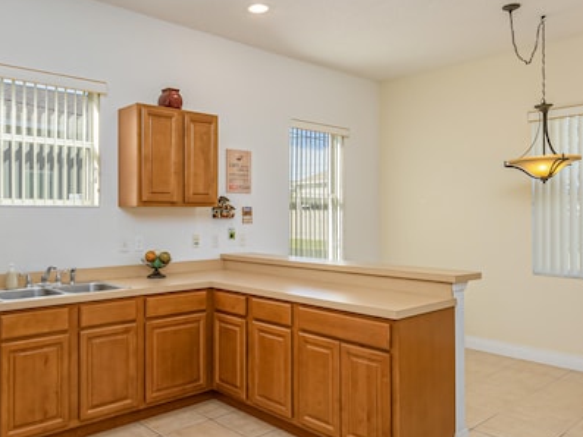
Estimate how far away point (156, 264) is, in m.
3.908
